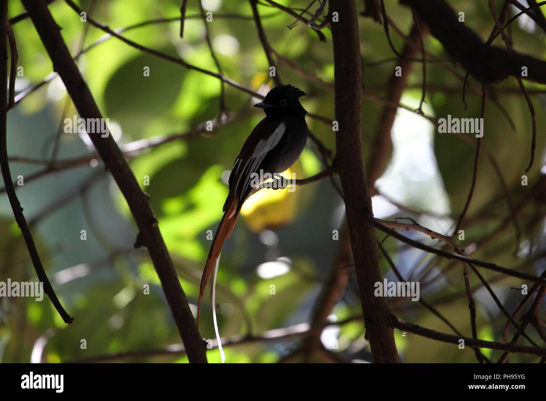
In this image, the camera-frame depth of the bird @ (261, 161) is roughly 61.0cm.
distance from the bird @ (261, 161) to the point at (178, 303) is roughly 15.4cm
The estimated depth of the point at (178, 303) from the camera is 68.4cm.
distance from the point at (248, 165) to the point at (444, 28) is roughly 17.9cm
